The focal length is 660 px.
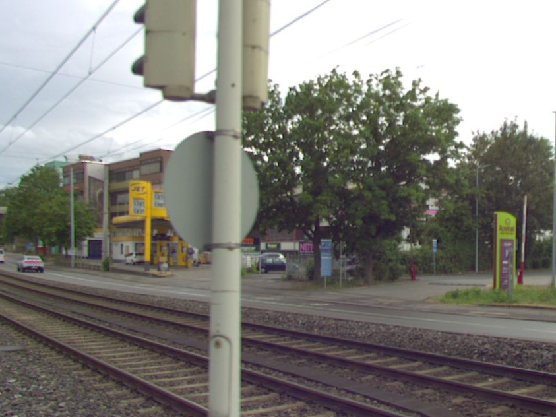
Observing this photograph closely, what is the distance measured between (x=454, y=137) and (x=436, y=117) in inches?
96.9

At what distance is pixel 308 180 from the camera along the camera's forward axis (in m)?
35.0

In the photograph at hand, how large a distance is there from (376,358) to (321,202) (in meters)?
24.3

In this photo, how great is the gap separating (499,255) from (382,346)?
18239 millimetres

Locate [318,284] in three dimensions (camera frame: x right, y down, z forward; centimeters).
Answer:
(242, 424, 3794)

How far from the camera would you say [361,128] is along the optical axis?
124 feet

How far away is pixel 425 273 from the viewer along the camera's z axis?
47.1 meters

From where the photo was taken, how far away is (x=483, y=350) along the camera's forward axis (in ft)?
35.0

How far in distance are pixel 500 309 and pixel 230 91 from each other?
2094 cm

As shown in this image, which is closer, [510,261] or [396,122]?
[510,261]

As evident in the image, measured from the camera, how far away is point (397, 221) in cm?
3622

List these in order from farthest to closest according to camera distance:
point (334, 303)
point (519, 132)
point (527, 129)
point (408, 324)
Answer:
1. point (519, 132)
2. point (527, 129)
3. point (334, 303)
4. point (408, 324)

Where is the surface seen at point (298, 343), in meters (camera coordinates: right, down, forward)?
(0.45, 2.73, 13.62)

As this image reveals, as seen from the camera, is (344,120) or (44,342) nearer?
(44,342)

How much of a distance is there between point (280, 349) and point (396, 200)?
80.9ft

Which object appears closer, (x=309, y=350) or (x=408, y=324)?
(x=309, y=350)

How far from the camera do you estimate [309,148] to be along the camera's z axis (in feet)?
117

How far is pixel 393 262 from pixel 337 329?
31102mm

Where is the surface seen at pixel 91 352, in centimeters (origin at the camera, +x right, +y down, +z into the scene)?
(-345, 265, 1280)

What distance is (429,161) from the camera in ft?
122

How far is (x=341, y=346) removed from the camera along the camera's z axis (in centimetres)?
1292

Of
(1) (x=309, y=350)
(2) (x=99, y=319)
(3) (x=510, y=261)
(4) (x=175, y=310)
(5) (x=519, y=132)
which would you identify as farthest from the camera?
(5) (x=519, y=132)

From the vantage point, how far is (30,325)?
18.4 m
